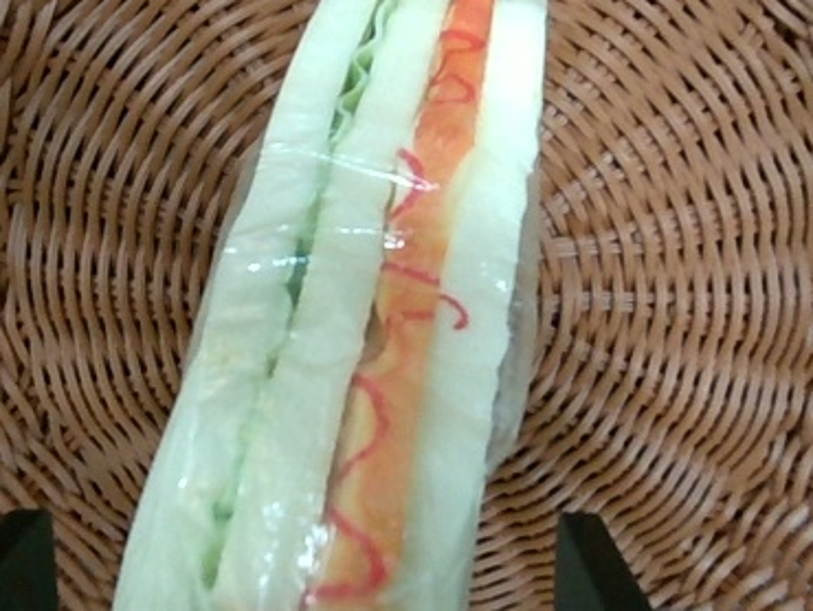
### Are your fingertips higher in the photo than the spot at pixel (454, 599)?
Yes.

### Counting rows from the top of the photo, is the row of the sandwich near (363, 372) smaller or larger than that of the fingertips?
The row number is smaller for the sandwich near (363, 372).

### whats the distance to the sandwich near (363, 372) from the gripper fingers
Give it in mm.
It measures 47 mm.

